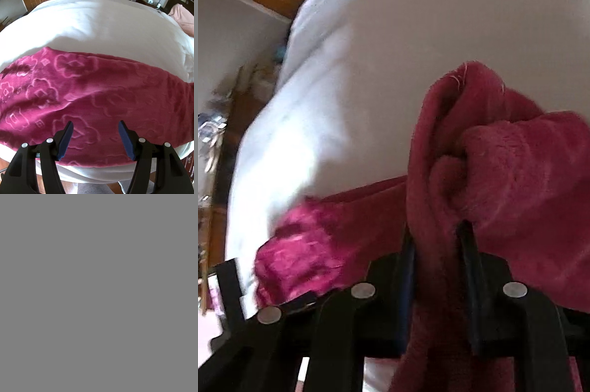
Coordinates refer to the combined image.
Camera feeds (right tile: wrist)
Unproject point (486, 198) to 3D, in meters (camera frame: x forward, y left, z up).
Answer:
(0.114, -0.035, -0.001)

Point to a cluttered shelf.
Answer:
(214,191)

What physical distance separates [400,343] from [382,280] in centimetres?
2.5

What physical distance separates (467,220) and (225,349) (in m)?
0.093

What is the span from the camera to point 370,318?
0.079m

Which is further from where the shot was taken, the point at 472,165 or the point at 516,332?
the point at 472,165

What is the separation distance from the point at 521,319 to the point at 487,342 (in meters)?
0.011

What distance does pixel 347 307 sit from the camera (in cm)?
7.9

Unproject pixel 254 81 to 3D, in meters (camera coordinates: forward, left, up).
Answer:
(2.699, 1.426, 1.074)

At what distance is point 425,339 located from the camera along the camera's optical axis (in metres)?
0.110

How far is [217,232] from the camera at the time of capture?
2032 mm

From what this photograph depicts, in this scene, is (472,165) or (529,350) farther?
(472,165)

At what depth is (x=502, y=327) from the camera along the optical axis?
0.235ft

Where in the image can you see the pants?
[518, 168]

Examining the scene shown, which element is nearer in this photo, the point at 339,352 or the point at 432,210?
the point at 339,352

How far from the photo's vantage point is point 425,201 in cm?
11.6

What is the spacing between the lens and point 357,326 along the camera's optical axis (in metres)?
0.075

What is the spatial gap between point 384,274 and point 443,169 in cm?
4.6

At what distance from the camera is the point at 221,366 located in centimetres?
5.9
